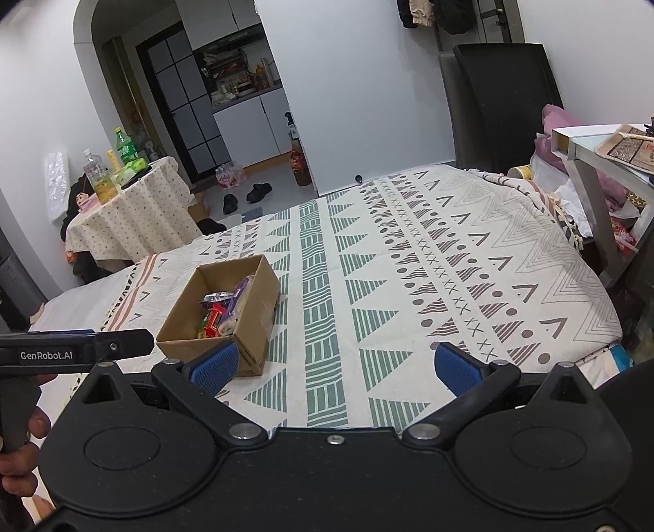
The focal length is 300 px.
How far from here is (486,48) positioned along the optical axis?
62.5 cm

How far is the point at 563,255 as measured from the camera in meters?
0.406

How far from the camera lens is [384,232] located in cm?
65.2

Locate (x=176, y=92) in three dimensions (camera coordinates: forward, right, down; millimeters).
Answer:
(2686, -1789, -1984)

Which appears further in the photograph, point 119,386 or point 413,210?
point 413,210

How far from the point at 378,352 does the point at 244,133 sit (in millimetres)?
2805

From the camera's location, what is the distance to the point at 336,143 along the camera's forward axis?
1.669m

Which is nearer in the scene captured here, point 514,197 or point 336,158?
point 514,197

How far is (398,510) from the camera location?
3.6 cm

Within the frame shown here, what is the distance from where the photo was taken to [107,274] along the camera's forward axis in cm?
129.4

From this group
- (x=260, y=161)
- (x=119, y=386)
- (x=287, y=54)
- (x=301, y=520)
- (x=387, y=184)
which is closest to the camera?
(x=301, y=520)

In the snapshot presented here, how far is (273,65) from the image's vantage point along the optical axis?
265.2 centimetres

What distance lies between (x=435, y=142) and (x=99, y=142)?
2.139 metres

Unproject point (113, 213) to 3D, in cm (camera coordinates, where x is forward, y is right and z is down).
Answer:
(89.0, -81.1, -20.0)

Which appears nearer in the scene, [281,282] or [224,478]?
[224,478]

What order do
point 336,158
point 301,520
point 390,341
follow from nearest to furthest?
point 301,520 → point 390,341 → point 336,158

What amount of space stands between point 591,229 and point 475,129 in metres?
0.462

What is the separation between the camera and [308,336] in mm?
480

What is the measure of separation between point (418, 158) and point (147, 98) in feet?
10.154

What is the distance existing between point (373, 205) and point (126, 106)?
344.7cm

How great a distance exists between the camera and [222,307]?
1.705ft

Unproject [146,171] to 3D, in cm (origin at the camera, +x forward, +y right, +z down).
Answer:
(99.9, -74.8, -38.6)

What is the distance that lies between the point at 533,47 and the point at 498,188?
0.586 m
